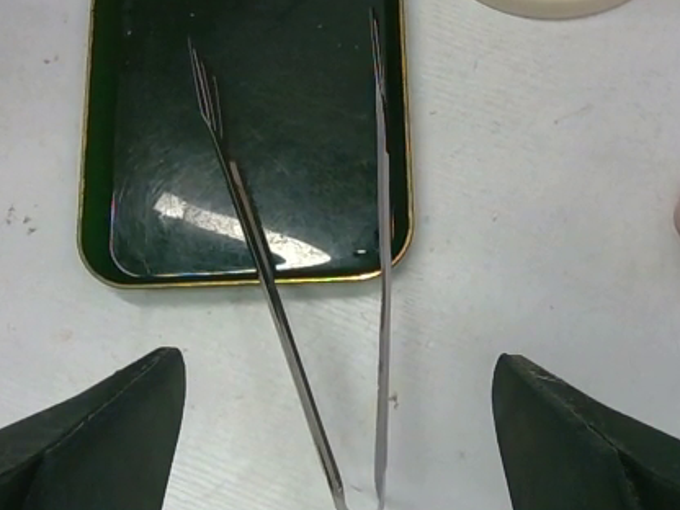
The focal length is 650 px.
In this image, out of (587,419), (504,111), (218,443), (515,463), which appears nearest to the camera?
(587,419)

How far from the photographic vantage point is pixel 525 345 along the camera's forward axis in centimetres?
34.3

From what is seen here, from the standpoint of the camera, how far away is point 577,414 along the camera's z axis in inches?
3.97

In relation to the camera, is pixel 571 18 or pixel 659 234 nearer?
pixel 659 234

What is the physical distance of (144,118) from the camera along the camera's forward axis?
38.6cm

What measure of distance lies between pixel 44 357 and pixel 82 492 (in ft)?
0.98

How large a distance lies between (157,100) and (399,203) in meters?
0.16

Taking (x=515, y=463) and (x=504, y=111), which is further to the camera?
(x=504, y=111)

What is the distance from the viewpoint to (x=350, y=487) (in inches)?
13.08

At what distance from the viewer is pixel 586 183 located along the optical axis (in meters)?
0.36

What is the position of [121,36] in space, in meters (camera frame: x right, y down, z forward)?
(-0.133, -0.133, 0.399)

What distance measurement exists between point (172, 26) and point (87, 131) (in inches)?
3.40

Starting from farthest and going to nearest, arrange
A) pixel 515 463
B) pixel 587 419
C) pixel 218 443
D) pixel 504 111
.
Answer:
pixel 504 111
pixel 218 443
pixel 515 463
pixel 587 419

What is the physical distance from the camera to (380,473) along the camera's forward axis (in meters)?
0.33

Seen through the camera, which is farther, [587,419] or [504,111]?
[504,111]

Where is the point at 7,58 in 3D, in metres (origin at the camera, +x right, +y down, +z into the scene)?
(-0.207, -0.123, 0.407)

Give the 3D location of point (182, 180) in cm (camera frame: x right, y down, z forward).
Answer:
(-9.1, -4.3, 37.5)

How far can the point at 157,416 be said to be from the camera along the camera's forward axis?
12.7cm

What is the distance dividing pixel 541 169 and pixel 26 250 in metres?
0.30

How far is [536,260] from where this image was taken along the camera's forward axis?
0.35 meters

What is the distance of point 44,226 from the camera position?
0.38m

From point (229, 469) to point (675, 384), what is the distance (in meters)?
0.24

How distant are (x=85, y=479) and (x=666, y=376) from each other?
1.053 ft
